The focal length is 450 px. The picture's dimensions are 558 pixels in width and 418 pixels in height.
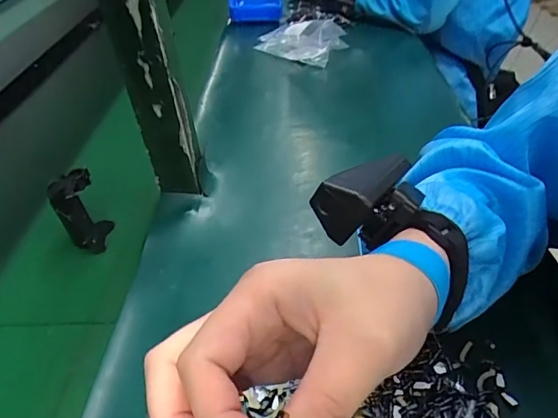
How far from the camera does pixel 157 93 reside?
1.293 ft

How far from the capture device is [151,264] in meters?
0.404

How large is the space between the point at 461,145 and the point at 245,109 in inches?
14.22

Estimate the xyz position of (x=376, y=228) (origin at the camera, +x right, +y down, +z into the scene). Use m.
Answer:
(0.052, 0.011, 0.243)

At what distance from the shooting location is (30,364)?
0.345 metres

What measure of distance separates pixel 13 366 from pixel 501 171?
0.379 meters

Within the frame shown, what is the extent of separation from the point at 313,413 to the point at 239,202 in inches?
12.94

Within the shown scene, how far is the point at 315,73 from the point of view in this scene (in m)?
0.716

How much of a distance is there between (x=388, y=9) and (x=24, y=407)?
2.682ft

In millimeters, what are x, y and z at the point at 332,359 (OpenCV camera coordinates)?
(19, 53, 161)

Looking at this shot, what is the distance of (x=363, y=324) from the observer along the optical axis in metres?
0.167

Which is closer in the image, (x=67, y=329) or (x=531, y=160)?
(x=531, y=160)

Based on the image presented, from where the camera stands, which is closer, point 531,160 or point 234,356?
point 234,356

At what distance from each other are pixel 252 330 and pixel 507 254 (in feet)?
0.636

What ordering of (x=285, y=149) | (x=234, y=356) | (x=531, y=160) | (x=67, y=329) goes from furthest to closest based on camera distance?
(x=285, y=149)
(x=67, y=329)
(x=531, y=160)
(x=234, y=356)

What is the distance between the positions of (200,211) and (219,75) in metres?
0.315

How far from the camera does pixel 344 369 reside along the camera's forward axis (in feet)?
0.519

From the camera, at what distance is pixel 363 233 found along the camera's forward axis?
24.8cm

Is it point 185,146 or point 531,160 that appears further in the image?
point 185,146

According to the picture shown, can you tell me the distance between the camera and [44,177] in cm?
67.5

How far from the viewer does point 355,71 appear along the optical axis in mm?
753

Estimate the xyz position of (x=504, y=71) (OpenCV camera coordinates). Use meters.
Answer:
(0.531, -0.323, 1.066)

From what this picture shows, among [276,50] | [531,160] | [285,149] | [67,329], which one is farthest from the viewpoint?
[276,50]
